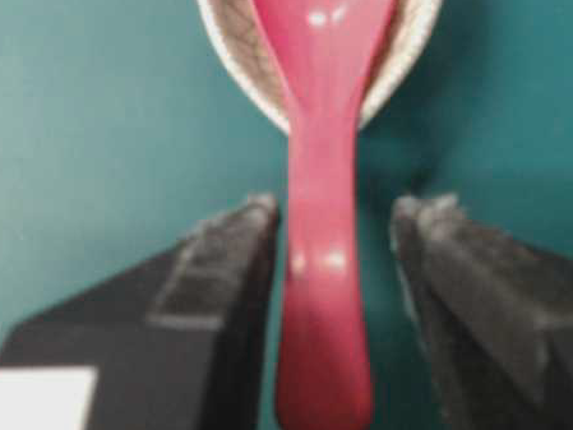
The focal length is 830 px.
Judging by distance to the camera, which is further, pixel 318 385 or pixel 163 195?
pixel 163 195

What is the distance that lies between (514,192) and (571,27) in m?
0.052

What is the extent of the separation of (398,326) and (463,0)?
9.4cm

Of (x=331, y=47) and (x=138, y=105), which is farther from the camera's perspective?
(x=138, y=105)

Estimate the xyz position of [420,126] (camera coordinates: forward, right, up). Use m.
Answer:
(0.214, 0.035, 0.023)

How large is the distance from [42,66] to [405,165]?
10.2 cm

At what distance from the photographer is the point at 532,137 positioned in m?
0.212

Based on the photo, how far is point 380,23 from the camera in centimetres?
19.6

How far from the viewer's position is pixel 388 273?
0.200 m

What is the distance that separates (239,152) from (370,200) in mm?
36

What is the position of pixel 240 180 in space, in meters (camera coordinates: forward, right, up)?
(0.211, -0.012, 0.009)

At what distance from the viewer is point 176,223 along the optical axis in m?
0.207

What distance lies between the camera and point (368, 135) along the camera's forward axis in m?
0.214

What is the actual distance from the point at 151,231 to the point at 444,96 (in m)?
0.084

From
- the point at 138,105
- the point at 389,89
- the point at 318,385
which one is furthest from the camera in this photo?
the point at 138,105

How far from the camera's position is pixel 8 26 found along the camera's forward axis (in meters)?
0.231

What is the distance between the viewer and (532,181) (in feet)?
0.680

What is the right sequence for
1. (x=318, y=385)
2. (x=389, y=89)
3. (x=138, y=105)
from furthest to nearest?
(x=138, y=105), (x=389, y=89), (x=318, y=385)

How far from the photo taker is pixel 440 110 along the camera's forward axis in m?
0.216

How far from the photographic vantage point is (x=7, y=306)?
0.660 ft

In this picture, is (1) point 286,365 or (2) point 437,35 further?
(2) point 437,35

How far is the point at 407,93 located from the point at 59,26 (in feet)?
0.323

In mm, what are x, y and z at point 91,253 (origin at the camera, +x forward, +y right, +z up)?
(205, -48, -9)
